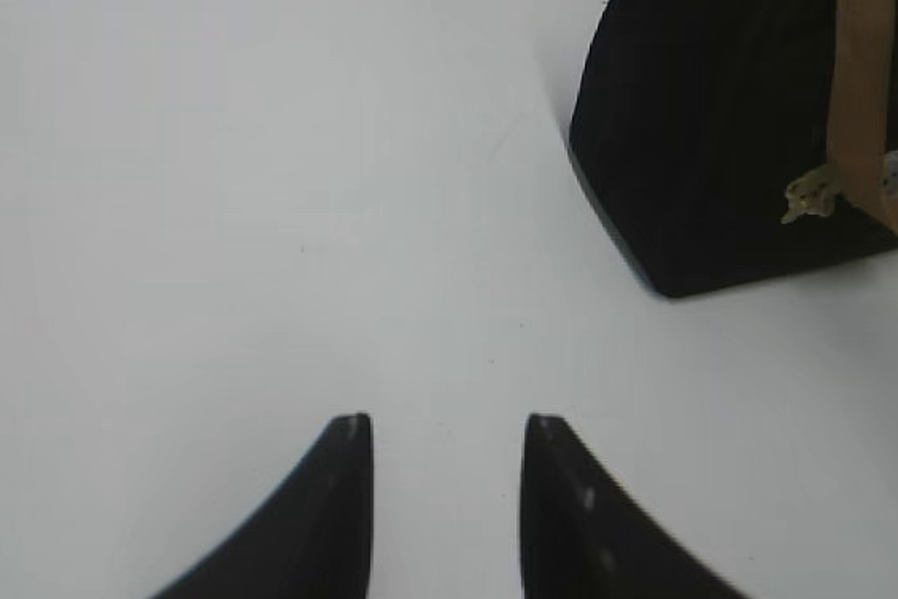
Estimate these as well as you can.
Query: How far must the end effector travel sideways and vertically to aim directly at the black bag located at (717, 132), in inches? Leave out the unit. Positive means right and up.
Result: 5.2, 0.1
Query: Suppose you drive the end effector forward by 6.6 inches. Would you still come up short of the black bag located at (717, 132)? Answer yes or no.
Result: Yes.
